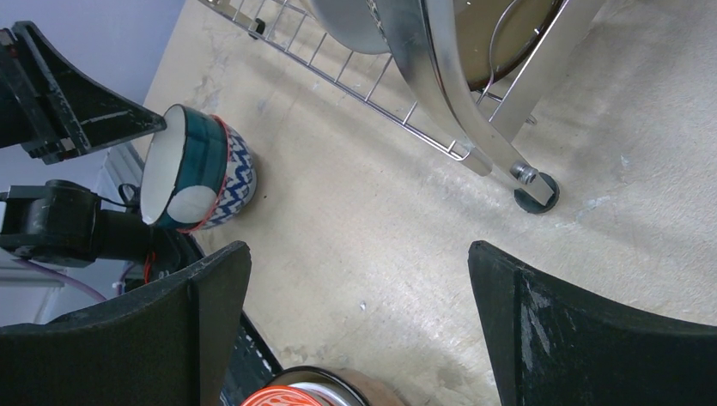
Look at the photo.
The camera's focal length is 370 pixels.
Depth-wise, the surface at x=385, y=306 or the surface at x=173, y=248: which comes first? surface at x=385, y=306
Depth reading at the surface at x=67, y=391 in meters? 0.06
Can you measure the surface at x=173, y=248 to the surface at x=385, y=306 in meters? 0.31
Now find how far the surface at x=623, y=262 is from the surface at x=67, y=391. [meters] 0.22
Find how much deeper the surface at x=57, y=171 is than the surface at x=623, y=262 in this image. [meters] 0.47
How far from the camera would you say the surface at x=289, y=249 is in meters? 0.34
What depth would a depth sensor at the camera report for the surface at x=265, y=297 in meters? 0.35
